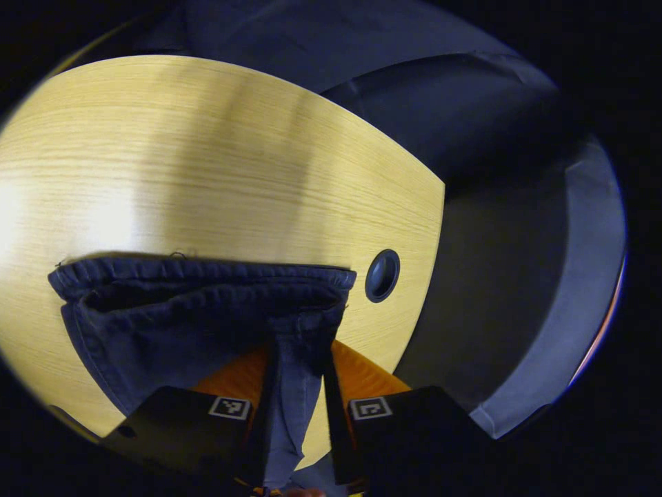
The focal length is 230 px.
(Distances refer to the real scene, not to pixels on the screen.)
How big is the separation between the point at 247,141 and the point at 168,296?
0.393ft

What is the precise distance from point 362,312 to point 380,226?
0.11 m

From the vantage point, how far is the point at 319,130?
0.16m

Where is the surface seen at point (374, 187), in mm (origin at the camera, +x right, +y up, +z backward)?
(45, 70, -214)

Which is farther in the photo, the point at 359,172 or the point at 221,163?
the point at 359,172

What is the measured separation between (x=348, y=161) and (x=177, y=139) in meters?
0.14

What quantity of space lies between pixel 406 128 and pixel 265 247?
42.1 centimetres

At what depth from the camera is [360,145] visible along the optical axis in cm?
19.0

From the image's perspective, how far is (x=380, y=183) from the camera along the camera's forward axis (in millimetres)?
220

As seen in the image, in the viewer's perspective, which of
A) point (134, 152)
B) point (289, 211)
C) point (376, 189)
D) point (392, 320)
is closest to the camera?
point (134, 152)

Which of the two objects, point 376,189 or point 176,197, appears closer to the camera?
point 176,197

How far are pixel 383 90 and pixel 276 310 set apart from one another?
1.489 ft

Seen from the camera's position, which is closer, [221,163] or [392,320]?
[221,163]

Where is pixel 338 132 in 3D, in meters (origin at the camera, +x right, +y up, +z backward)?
(0.010, 0.115, -0.170)

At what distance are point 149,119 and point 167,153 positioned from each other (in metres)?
0.03

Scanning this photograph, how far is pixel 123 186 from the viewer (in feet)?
0.26

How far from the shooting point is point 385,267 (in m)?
0.26

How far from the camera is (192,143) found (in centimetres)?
9.9

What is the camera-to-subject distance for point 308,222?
0.17 meters

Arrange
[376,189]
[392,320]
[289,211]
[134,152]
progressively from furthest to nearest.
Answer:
1. [392,320]
2. [376,189]
3. [289,211]
4. [134,152]

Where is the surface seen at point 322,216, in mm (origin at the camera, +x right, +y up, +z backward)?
(-7, 30, -177)

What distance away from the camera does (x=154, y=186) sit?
91 millimetres

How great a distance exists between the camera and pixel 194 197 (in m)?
0.11
